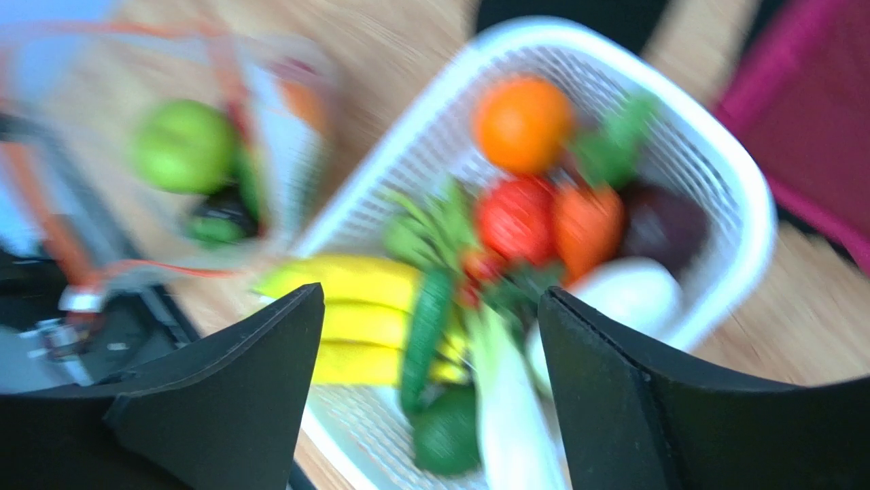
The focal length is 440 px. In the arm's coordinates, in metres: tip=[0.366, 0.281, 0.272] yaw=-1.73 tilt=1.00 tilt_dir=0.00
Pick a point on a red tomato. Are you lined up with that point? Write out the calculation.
Red tomato: at (514, 209)
Where the gripper would land if lowered vertically: (490, 289)
Offset right in the image: about 0.019 m
Offset up in the image: about 0.059 m
Image right, in the arm's axes = (cos(yaw), sin(yaw)) = (cos(-1.73), sin(-1.73)) = (-0.159, -0.987)
Image up, in the arm's axes = (-sin(yaw), cos(yaw)) = (0.987, -0.159)
Move = offset right * image right + offset up * image up = 0.019 * (-0.159, -0.987) + 0.059 * (0.987, -0.159) = (0.055, -0.028) m
New position = tip + move = (0.366, 0.281) + (0.055, -0.028) = (0.421, 0.253) m
Distance to move = sqrt(0.055^2 + (-0.028)^2) = 0.062 m
Lined up (within 0.02 m)? 0.062 >= 0.02, so no
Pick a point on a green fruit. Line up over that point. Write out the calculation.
Green fruit: at (185, 140)
Where the gripper would land if lowered vertically: (490, 289)
Offset right in the image: about -0.211 m
Offset up in the image: about 0.109 m
Image right, in the arm's axes = (cos(yaw), sin(yaw)) = (cos(-1.73), sin(-1.73)) = (-0.159, -0.987)
Image up, in the arm's axes = (-sin(yaw), cos(yaw)) = (0.987, -0.159)
Move = offset right * image right + offset up * image up = -0.211 * (-0.159, -0.987) + 0.109 * (0.987, -0.159) = (0.141, 0.191) m
New position = tip + move = (0.366, 0.281) + (0.141, 0.191) = (0.507, 0.472) m
Distance to move = sqrt(0.141^2 + 0.191^2) = 0.237 m
Lined up before the move (within 0.02 m)? 0.237 >= 0.02, so no
